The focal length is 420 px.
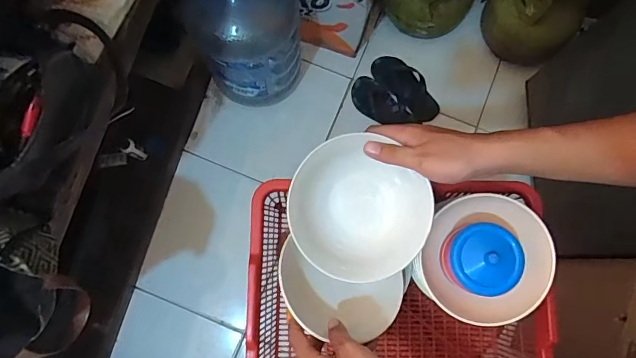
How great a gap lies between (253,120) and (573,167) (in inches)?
40.61

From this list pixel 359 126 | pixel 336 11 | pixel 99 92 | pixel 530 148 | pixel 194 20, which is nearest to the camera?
pixel 530 148

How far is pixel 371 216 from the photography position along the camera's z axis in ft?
1.576

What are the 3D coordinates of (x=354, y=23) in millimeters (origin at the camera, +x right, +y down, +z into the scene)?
(97, -415, 1107)

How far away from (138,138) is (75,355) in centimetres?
57.3

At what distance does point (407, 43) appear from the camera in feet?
4.183

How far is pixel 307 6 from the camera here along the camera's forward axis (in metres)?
1.104

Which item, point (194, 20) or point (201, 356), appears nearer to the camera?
point (194, 20)

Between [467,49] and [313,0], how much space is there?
20.40 inches

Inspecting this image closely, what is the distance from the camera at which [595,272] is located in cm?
83.1

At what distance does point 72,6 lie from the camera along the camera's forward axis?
0.711 meters

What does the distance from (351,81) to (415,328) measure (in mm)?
843

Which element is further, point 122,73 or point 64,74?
point 122,73

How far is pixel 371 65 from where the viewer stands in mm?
1250

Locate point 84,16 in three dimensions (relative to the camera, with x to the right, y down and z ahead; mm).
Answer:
(-400, -279, 712)

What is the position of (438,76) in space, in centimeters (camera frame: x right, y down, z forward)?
(36.5, -31.1, 126.4)

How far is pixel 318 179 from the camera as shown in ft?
1.532

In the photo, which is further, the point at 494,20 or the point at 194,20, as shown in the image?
the point at 494,20

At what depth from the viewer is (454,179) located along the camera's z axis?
1.351 feet

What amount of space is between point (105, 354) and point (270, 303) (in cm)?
72.8

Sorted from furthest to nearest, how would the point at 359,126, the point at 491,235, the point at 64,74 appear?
the point at 359,126
the point at 64,74
the point at 491,235

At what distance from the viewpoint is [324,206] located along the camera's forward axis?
0.475m

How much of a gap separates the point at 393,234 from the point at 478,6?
1066mm
